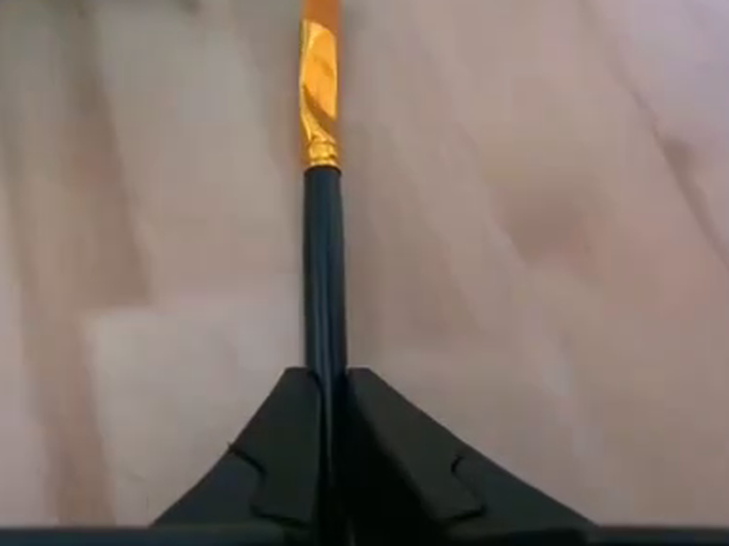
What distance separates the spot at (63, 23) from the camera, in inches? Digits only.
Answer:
4.0
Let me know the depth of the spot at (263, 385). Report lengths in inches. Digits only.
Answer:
3.3
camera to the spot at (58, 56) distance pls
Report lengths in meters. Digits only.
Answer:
0.100
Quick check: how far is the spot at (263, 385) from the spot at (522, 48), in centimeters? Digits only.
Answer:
8.3
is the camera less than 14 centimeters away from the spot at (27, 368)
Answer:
Yes.
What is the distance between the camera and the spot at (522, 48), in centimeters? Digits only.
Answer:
12.4
